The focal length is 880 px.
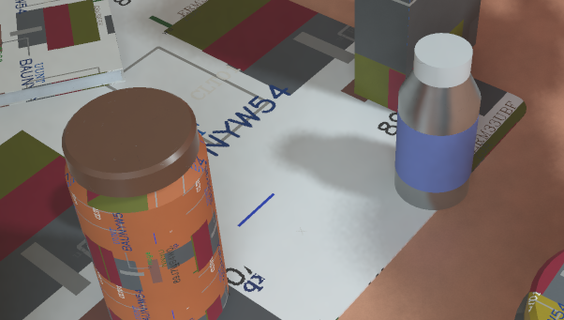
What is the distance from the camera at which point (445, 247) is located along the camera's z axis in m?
0.499

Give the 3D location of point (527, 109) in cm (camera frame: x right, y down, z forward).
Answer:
(16.0, -3.3, 57.8)

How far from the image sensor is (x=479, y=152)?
1.802 feet

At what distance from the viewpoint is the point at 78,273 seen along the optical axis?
1.633 ft

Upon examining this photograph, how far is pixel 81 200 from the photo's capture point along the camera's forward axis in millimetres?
390

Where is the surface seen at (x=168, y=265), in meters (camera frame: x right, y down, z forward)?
(-0.053, 0.049, 0.412)

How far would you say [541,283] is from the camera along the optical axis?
0.987ft

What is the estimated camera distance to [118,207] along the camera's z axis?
38.3 centimetres

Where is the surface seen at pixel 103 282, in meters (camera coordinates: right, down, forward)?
(-0.088, 0.061, 0.435)

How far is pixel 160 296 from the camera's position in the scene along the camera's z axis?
1.395ft

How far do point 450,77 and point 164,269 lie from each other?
0.577ft

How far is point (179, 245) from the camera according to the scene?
407mm

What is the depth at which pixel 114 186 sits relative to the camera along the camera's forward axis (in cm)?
37.5
